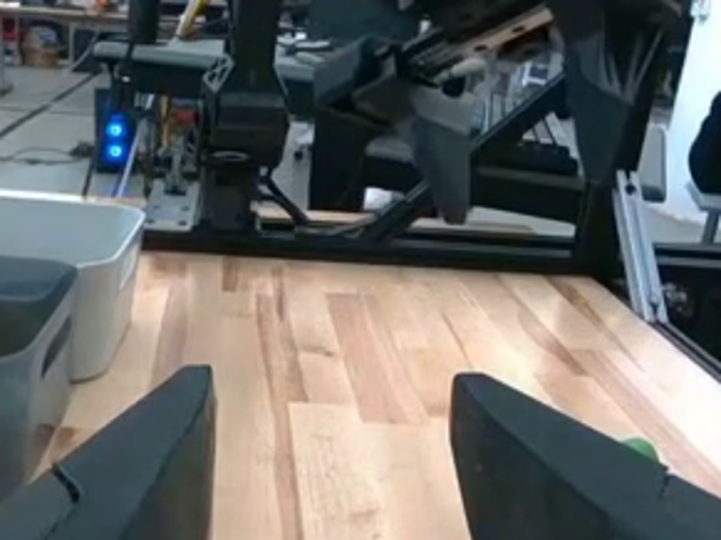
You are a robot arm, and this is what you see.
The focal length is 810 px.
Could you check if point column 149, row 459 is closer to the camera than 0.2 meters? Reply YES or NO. YES
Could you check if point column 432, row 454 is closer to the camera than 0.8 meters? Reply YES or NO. YES
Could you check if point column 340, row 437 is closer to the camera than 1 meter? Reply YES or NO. YES
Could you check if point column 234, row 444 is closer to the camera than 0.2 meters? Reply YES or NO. NO
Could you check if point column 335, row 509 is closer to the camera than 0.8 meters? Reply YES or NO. YES
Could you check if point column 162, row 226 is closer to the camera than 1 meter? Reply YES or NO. YES
